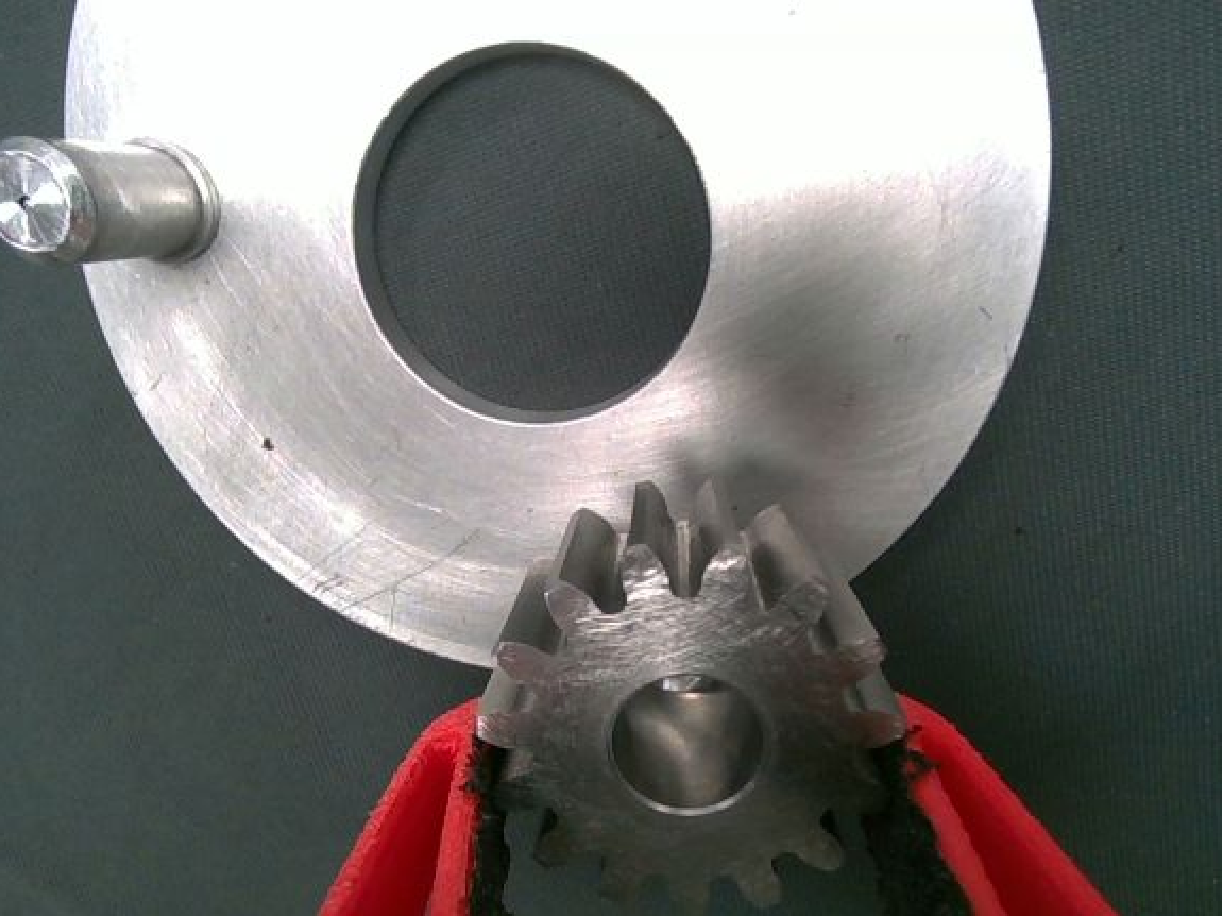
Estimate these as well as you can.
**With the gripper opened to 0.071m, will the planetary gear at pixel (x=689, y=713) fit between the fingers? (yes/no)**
yes

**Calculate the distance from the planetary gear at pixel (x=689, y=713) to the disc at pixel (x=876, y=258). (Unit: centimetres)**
approx 6.6cm

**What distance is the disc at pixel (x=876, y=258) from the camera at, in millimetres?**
Looks like 108mm.

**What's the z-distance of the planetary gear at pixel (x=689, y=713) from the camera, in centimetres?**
8.3cm from the camera.

